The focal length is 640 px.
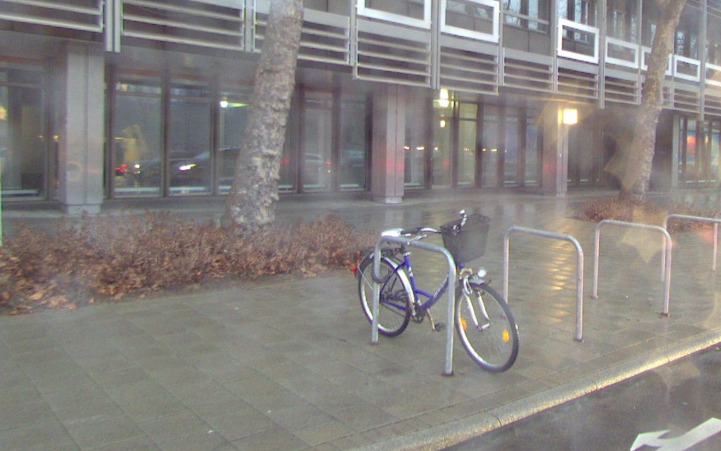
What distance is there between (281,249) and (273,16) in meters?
3.12

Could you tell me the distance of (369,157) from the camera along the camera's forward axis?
65.5ft

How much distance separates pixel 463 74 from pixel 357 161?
776 centimetres

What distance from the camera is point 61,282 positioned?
21.3 ft

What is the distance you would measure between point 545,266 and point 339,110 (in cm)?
1158

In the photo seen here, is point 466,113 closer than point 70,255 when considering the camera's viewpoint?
No

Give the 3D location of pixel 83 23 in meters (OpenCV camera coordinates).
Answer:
(-4.54, -3.24, 11.00)

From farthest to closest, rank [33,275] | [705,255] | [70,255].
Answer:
[705,255]
[33,275]
[70,255]

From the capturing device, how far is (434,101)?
21.1 m

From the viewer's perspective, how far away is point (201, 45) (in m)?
13.1

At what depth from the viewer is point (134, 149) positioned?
33.0 m

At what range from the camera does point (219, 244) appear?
8.30 meters

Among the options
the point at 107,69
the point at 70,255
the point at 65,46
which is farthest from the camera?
the point at 107,69

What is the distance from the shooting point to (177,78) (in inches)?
650

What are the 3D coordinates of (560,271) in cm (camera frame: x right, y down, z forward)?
(257, 58, 810)

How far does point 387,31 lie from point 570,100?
9.48 metres

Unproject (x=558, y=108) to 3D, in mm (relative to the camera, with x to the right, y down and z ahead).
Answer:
(6750, -3818, 21127)

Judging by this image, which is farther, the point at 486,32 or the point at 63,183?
the point at 486,32

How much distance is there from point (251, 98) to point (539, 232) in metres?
5.88

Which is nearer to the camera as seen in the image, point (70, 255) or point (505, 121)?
point (70, 255)

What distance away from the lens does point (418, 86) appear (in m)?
18.6

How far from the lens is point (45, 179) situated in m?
14.9

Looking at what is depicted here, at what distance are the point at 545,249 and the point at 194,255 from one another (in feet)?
18.2
